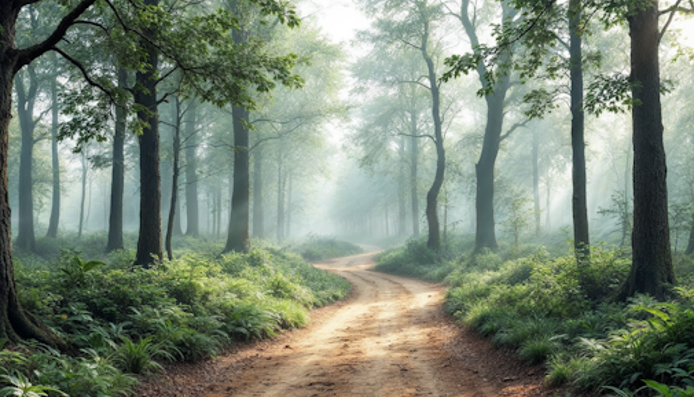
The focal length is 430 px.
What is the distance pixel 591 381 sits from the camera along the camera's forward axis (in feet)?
15.3

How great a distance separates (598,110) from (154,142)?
10.5 metres

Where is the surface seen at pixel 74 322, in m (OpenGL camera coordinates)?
(-4.27, -1.95, -6.74)

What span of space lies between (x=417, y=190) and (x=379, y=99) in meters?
8.27

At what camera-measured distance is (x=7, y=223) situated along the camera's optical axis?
232 inches

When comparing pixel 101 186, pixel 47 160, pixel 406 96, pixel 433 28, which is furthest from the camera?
pixel 101 186

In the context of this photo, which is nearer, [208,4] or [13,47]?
[13,47]

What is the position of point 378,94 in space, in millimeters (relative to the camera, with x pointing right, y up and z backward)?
(2381, 7746, -32274)

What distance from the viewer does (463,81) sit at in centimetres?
3314

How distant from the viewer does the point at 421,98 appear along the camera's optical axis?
31.0 metres

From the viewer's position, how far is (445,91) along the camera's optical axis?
3002cm

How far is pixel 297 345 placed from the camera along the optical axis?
8693mm

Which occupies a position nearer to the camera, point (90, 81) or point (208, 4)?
point (90, 81)

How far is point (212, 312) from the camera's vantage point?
29.4ft

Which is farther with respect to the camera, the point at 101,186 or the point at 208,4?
the point at 101,186

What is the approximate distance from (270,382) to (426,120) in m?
30.2

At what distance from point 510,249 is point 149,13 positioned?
18.3m

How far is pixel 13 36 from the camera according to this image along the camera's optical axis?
20.3 feet

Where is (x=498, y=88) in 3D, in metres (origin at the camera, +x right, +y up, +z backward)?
(7.67, 5.55, -21.84)

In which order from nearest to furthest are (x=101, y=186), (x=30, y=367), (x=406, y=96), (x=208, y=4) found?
(x=30, y=367) < (x=208, y=4) < (x=406, y=96) < (x=101, y=186)

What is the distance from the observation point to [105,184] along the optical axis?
216 ft

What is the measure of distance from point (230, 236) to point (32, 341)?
1316 cm

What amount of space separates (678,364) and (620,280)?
16.8 ft
